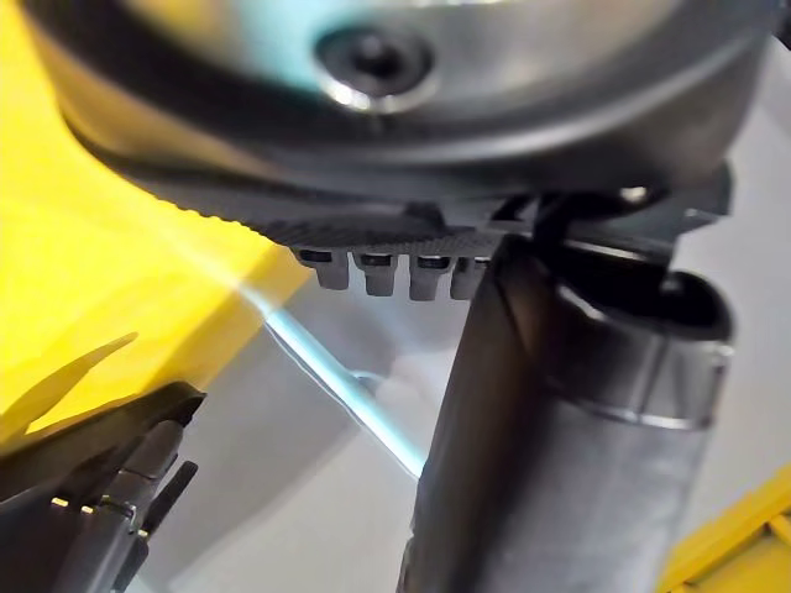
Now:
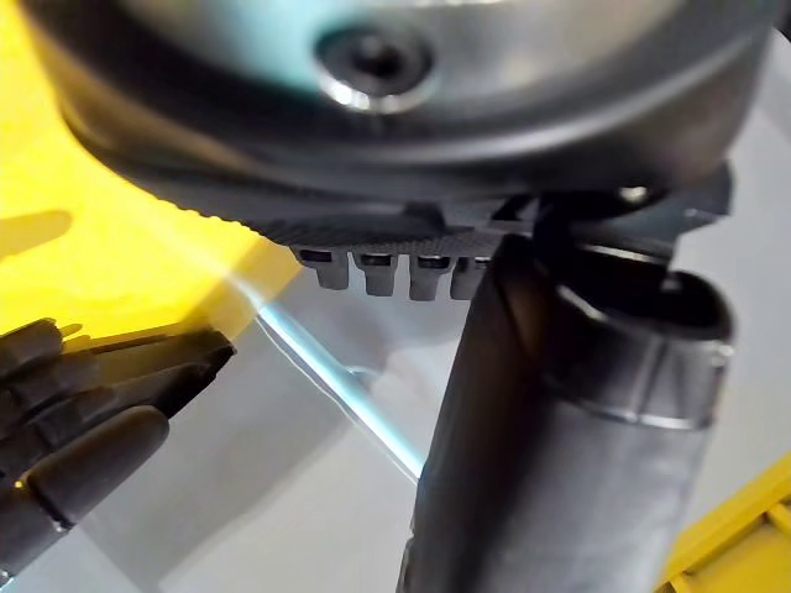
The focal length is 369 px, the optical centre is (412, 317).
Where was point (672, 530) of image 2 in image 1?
on the gripper
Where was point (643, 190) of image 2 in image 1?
on the gripper
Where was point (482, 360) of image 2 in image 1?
on the gripper
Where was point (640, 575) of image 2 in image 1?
on the gripper
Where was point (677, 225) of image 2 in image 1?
on the gripper
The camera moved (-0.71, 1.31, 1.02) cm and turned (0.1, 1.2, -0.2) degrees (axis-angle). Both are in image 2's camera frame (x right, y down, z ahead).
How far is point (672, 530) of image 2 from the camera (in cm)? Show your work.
Same point in image 1: it moves with the camera, so can't triangulate
Depth ≈ 5.5 cm
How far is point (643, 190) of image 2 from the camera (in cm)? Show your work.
Same point in image 1: it moves with the camera, so can't triangulate
Depth ≈ 5.4 cm
